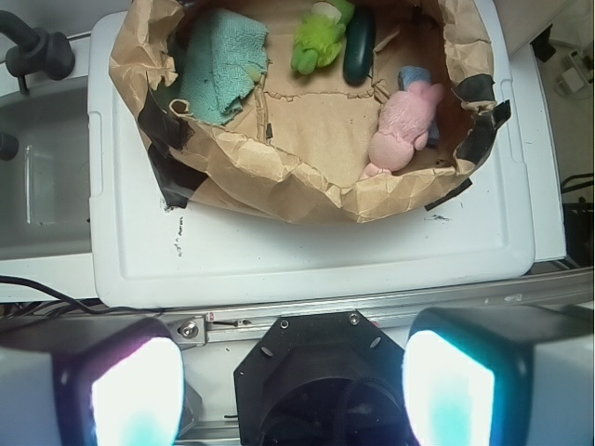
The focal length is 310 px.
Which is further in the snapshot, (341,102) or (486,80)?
(341,102)

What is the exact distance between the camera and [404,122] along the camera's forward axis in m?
0.242

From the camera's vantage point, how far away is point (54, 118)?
0.302 m

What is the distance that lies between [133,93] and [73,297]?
0.211 metres

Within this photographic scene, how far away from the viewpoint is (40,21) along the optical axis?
299 mm

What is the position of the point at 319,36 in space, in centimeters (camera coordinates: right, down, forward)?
(3.2, -16.9, 26.4)

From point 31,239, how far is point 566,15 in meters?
0.536

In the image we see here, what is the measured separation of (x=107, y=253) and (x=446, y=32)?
0.330 meters

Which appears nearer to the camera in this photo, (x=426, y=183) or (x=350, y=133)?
(x=426, y=183)

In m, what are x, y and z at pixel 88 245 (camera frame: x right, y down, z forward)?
(-0.189, 0.018, 0.291)

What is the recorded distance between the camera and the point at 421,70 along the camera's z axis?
0.879 ft

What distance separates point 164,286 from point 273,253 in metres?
0.107

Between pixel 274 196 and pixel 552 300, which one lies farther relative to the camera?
pixel 552 300

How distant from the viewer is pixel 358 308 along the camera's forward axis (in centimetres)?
28.3

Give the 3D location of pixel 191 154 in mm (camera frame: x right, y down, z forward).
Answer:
(-57, -46, 193)

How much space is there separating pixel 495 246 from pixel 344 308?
0.523ft

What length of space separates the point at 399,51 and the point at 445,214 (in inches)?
6.46

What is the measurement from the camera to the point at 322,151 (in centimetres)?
29.1

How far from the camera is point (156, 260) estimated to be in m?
0.284

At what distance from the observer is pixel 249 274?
283 millimetres

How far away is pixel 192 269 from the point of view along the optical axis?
0.283 m
